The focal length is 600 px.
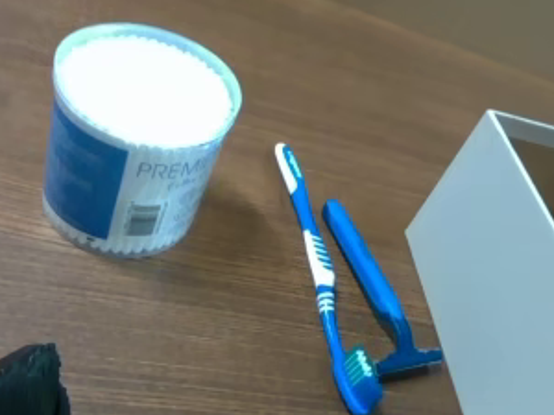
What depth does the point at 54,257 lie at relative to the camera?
0.286m

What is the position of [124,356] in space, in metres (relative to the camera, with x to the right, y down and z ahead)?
(-0.062, 0.062, 0.264)

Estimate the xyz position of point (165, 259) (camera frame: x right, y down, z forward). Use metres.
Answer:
(-0.053, 0.025, 0.305)

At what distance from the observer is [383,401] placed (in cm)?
28.7

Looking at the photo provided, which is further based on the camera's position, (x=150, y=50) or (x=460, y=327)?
(x=460, y=327)

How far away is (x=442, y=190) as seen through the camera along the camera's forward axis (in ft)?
1.122

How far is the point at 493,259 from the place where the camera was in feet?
0.941

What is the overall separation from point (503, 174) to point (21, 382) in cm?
25.2

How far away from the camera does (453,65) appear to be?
587 millimetres

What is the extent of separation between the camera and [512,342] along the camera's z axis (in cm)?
26.5

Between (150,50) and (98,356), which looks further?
(150,50)

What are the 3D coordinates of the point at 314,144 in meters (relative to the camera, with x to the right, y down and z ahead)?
(0.027, -0.044, 0.413)

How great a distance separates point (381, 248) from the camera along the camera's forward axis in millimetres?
361

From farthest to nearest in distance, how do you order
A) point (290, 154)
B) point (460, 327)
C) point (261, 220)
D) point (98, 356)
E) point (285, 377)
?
point (290, 154)
point (261, 220)
point (460, 327)
point (285, 377)
point (98, 356)

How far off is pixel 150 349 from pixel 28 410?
17.9cm

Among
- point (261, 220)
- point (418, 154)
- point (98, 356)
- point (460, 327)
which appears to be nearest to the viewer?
point (98, 356)

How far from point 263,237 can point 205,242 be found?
0.108 ft

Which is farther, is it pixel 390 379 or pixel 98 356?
pixel 390 379

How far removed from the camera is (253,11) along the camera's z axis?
0.518 m

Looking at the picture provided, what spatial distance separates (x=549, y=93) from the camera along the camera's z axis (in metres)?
0.625

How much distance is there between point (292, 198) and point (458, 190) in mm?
97

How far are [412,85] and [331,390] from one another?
0.323 m

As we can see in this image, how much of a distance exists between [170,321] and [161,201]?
5.4 centimetres
